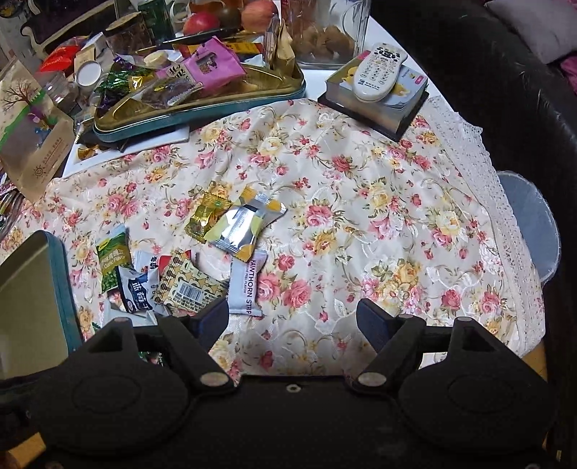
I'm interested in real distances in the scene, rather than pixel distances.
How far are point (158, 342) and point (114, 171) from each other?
317mm

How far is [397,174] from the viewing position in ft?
0.966

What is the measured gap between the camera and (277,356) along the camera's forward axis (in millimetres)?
222

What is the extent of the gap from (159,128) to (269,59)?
0.173 m

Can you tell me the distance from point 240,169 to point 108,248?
179 millimetres

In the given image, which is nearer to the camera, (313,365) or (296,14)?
(313,365)

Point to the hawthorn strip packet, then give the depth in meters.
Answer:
[249,289], 0.234 meters

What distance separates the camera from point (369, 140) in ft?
1.014

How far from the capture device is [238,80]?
12.29 inches

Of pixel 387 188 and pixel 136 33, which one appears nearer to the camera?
pixel 387 188

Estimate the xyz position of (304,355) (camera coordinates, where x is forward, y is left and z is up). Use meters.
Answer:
(0.224, -0.008, -0.105)

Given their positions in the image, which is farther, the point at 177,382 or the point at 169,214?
the point at 169,214

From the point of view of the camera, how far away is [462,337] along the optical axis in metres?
0.071

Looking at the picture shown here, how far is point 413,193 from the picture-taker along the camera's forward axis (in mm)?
287

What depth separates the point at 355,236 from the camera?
0.265 m

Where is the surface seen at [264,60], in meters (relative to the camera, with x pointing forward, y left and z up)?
(0.311, 0.043, 0.243)

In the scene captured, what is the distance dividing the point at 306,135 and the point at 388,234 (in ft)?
0.493

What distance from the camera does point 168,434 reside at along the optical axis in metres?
0.036
